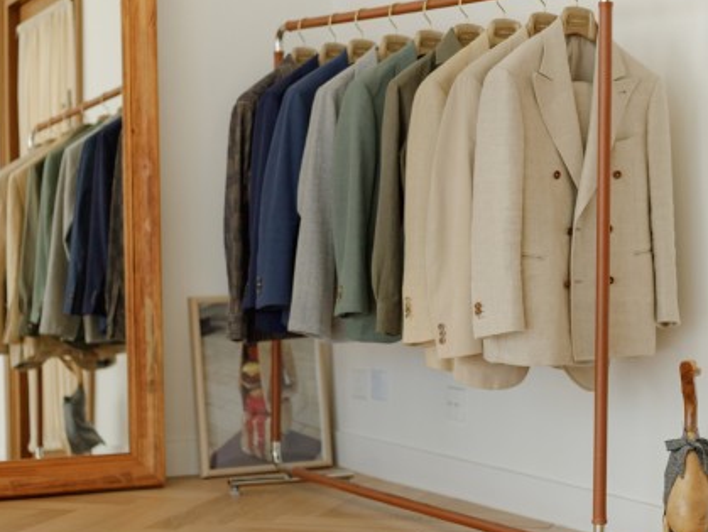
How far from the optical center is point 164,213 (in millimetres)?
4996

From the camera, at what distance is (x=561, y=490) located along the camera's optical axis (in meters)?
4.17

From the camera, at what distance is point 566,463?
4165 millimetres

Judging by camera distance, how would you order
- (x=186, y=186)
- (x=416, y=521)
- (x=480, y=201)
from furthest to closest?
(x=186, y=186), (x=416, y=521), (x=480, y=201)

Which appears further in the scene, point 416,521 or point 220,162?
point 220,162

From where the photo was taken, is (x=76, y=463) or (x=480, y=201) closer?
(x=480, y=201)

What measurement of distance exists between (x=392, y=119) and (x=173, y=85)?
4.12ft

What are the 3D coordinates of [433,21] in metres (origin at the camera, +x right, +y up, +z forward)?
(0.25, 0.76, 4.69)

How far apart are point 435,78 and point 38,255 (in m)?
1.46

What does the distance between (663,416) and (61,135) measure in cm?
203

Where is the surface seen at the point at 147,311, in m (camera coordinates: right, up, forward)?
(-0.65, -0.14, 4.86)

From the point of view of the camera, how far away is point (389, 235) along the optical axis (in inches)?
155

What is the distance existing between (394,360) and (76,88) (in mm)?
1319

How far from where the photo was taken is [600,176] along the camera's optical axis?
3.46 meters

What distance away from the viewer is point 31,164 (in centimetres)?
460

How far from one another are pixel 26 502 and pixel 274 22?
176 centimetres

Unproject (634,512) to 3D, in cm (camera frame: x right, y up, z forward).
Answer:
(72, -64, 392)

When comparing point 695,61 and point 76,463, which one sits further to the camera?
point 76,463

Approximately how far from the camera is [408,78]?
3999mm

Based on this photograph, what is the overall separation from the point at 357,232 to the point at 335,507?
0.90 m

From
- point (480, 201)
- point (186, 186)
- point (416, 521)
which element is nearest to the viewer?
point (480, 201)

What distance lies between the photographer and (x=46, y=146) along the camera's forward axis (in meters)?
4.63

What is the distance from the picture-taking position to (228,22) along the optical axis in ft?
16.7
